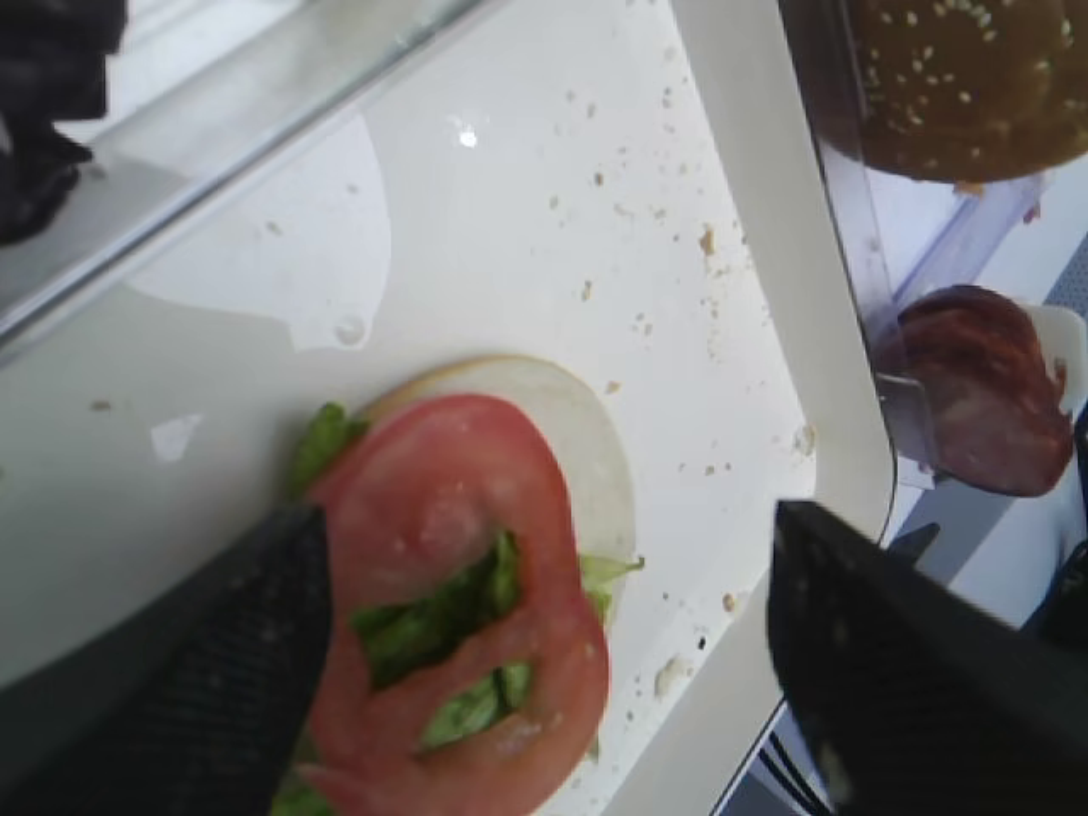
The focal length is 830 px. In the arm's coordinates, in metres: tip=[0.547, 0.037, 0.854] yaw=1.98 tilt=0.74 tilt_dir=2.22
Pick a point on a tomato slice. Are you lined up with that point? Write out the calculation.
Tomato slice: at (459, 468)
Where the gripper would land, going straight down: (412, 494)
Error right in the picture: about 0.012 m
Error up in the picture: about 0.002 m
Picture right, in the arm's axes = (cos(yaw), sin(yaw)) = (cos(1.98), sin(1.98)) = (-0.398, 0.917)
Picture up, in the arm's axes = (-sin(yaw), cos(yaw)) = (-0.917, -0.398)
Move = error right * picture right + error up * picture up = 0.012 * (-0.398, 0.917) + 0.002 * (-0.917, -0.398) = (-0.007, 0.010) m
Target = tip + move = (0.547, 0.037) + (-0.007, 0.010) = (0.540, 0.047) m
Length of the move = sqrt((-0.007)^2 + 0.010^2) = 0.012 m
Lined up (within 0.02 m)? 0.012 < 0.02, so yes
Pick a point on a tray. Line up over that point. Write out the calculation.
Tray: at (531, 199)
Where the gripper would land, going straight down: (412, 494)
Error right in the picture: about 0.051 m
Error up in the picture: about 0.050 m
Picture right, in the arm's axes = (cos(yaw), sin(yaw)) = (cos(1.98), sin(1.98)) = (-0.398, 0.917)
Picture up, in the arm's axes = (-sin(yaw), cos(yaw)) = (-0.917, -0.398)
Move = error right * picture right + error up * picture up = 0.051 * (-0.398, 0.917) + 0.050 * (-0.917, -0.398) = (-0.066, 0.027) m
Target = tip + move = (0.547, 0.037) + (-0.066, 0.027) = (0.481, 0.064) m
Length of the move = sqrt((-0.066)^2 + 0.027^2) = 0.071 m
Lined up to begin with (within 0.02 m)? 0.071 >= 0.02, so no
